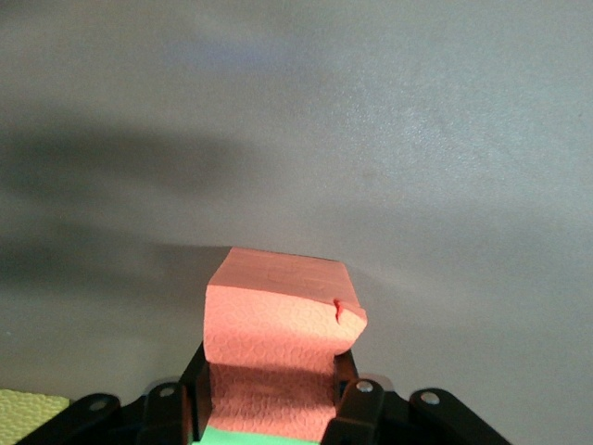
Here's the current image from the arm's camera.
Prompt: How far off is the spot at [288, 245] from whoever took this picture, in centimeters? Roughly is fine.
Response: The camera is 19 cm from the spot at [288, 245].

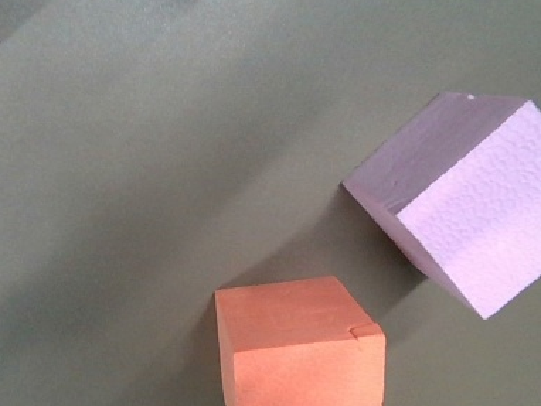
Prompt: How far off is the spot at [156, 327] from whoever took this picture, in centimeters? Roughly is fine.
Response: The camera is 26 cm from the spot at [156, 327].

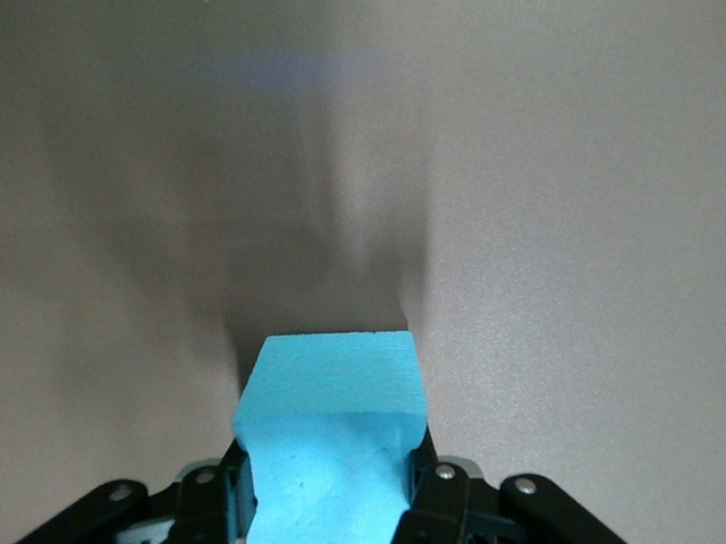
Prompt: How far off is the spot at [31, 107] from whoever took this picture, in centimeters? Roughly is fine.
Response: The camera is 17 cm from the spot at [31, 107].

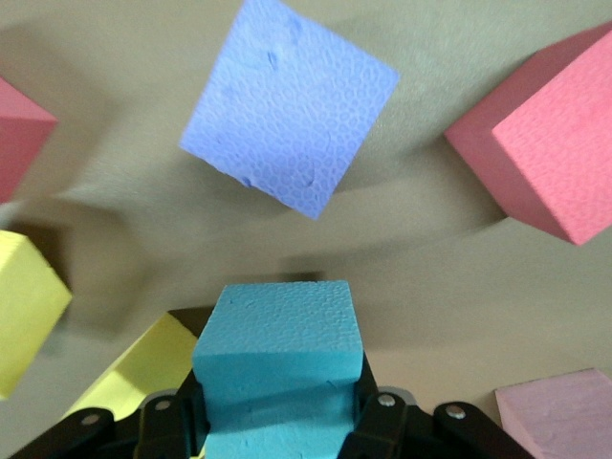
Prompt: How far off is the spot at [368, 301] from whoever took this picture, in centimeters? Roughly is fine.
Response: The camera is 21 cm from the spot at [368, 301].

